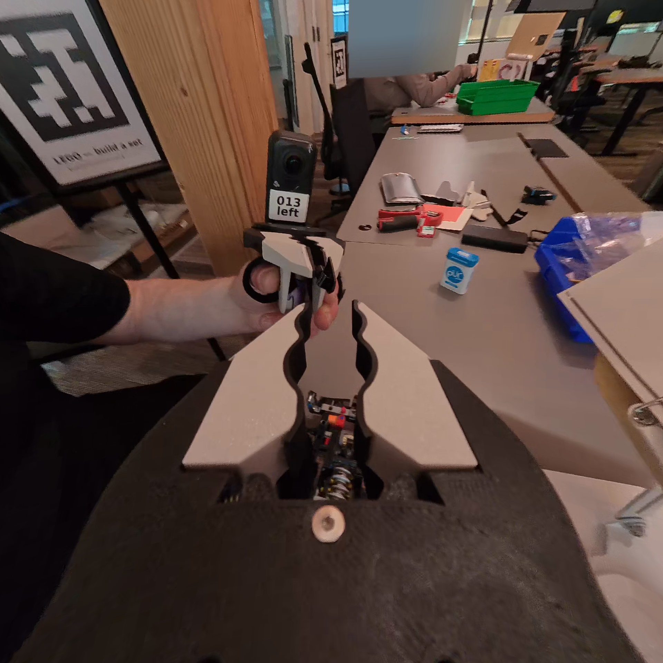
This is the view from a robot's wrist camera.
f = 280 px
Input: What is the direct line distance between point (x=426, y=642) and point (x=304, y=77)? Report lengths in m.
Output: 5.316 meters.
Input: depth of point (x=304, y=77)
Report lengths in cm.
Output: 391.2 centimeters.
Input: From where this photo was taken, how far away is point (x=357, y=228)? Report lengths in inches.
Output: 28.4 inches.
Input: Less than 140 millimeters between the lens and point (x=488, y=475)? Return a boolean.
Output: True
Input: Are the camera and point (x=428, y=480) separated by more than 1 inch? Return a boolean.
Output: True
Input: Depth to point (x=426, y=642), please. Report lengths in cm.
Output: 3.8 centimeters.
